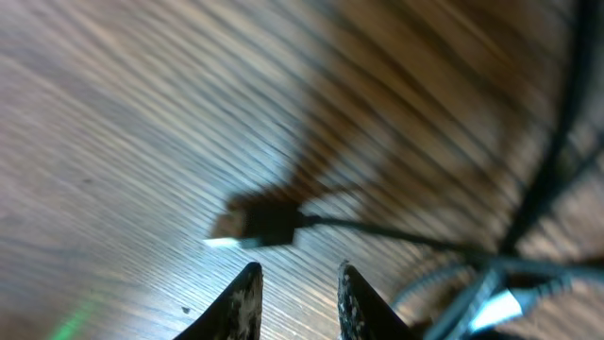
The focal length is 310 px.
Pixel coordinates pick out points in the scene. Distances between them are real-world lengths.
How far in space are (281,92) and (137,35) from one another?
0.04m

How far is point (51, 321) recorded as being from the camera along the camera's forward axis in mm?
193

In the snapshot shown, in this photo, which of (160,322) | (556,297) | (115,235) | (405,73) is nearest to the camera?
(405,73)

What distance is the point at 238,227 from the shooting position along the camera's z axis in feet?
0.36

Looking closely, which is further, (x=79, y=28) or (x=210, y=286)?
(x=210, y=286)

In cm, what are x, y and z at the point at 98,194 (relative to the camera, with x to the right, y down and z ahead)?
(-8.2, 0.9, 12.1)

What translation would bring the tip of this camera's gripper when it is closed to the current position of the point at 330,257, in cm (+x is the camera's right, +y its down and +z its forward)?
(1.1, -0.2, 1.8)

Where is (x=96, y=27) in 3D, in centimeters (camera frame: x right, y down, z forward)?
(-5.8, -4.0, 8.5)

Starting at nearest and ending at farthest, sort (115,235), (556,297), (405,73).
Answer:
(405,73)
(556,297)
(115,235)

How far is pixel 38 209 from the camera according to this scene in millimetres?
135

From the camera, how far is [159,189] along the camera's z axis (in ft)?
0.37

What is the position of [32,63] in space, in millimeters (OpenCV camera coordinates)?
(-86, -34, 96)

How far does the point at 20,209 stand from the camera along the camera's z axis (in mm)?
138

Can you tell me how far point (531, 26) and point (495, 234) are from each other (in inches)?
2.34

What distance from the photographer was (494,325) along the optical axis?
116 millimetres

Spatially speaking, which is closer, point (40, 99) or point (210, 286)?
point (40, 99)

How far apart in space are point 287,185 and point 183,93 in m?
0.04

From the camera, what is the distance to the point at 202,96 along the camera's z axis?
3.55 inches

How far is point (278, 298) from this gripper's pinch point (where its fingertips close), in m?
0.04

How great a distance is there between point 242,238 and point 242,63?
0.192 feet

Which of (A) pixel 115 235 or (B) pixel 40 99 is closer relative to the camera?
(B) pixel 40 99

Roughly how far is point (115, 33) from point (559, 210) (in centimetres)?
13.5

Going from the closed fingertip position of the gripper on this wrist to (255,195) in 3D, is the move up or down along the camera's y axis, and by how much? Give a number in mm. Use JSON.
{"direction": "up", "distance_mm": 25}

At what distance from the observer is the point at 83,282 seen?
160 mm

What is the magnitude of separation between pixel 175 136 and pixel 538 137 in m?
0.10

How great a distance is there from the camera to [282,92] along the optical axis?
0.277 ft

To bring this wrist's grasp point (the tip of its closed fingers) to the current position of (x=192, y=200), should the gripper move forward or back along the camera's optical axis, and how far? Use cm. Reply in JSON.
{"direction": "forward", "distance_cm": 1.8}
